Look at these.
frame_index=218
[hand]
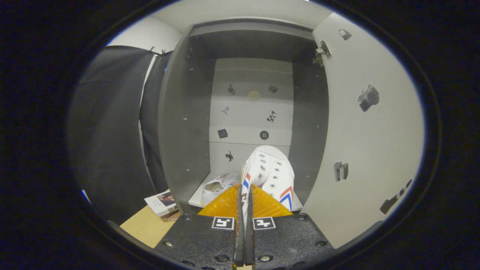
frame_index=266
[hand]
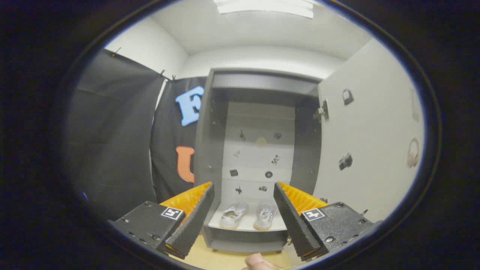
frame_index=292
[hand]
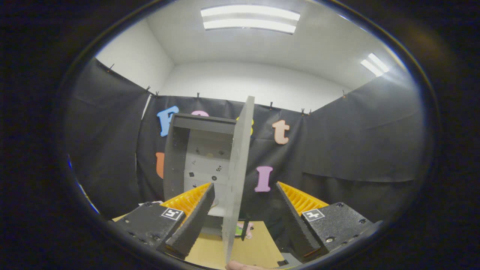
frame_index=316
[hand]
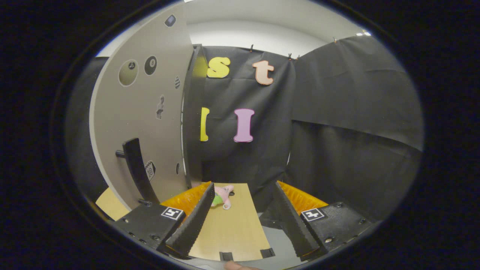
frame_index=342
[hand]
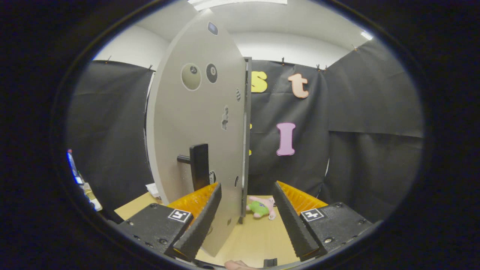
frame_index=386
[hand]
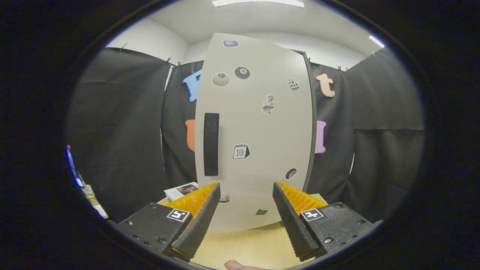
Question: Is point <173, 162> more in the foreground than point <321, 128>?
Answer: No

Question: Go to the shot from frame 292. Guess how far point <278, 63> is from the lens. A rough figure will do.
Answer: Approx. 63 inches

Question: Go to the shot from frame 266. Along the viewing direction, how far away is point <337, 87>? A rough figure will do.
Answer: Approx. 9 inches

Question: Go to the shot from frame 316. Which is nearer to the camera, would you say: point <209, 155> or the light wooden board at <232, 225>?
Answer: The light wooden board at <232, 225>

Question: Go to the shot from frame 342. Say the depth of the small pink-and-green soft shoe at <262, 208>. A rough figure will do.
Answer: Approx. 22 inches

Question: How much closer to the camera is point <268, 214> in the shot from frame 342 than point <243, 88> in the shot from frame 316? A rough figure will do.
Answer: 12 inches

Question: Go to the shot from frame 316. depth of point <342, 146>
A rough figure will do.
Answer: Approx. 19 inches

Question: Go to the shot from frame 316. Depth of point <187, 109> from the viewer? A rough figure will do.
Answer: Approx. 15 inches

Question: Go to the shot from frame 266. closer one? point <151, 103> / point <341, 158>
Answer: Point <341, 158>

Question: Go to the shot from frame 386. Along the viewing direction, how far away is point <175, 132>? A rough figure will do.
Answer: Approx. 38 inches

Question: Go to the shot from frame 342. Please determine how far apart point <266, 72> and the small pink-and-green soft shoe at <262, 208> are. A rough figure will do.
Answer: Approx. 46 inches

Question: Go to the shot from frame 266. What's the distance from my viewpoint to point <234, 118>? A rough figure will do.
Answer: Approx. 24 inches

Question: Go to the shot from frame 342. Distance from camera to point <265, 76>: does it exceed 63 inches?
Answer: No

